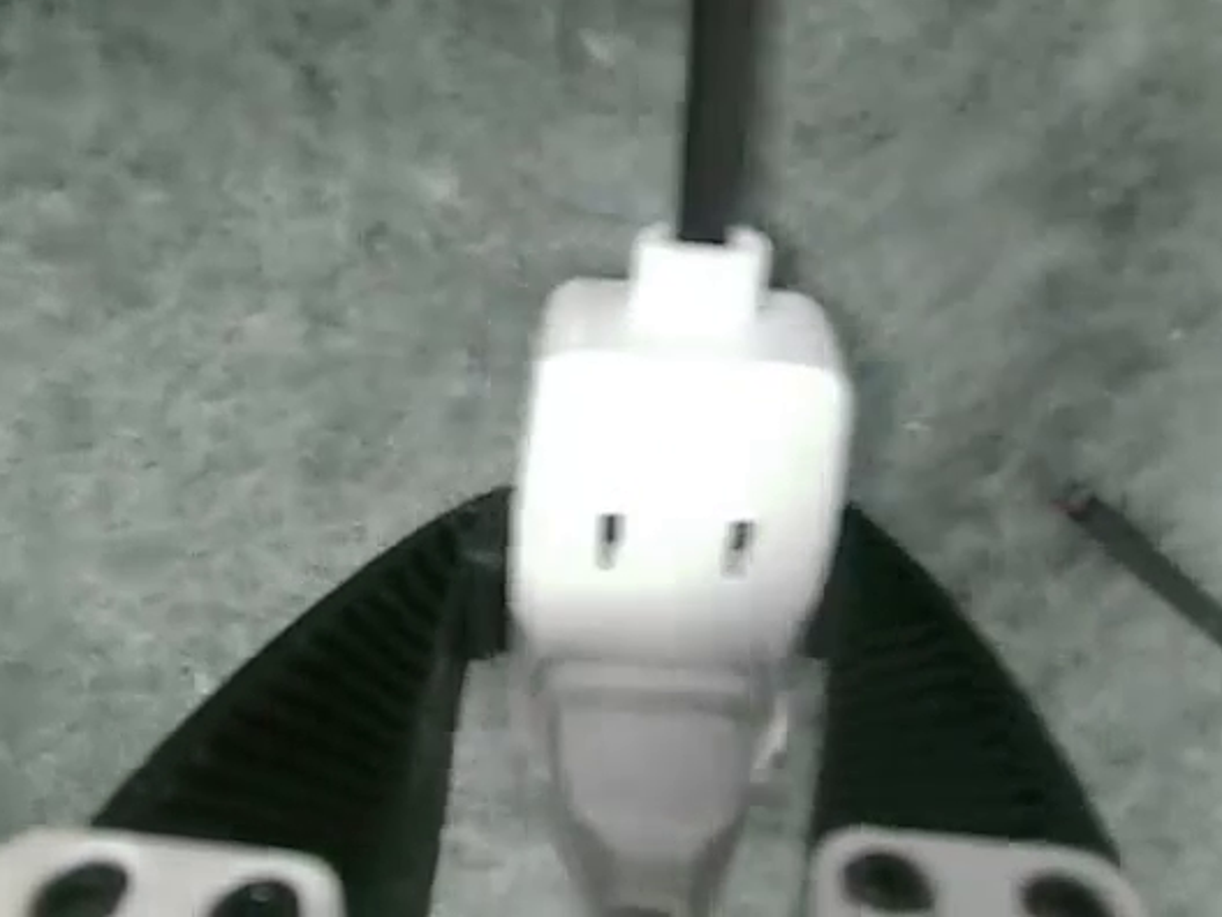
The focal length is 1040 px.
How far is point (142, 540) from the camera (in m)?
0.121
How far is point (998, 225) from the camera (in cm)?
10.3
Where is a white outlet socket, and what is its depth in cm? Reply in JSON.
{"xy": [674, 475], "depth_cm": 9.8}
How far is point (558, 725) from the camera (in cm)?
10.6
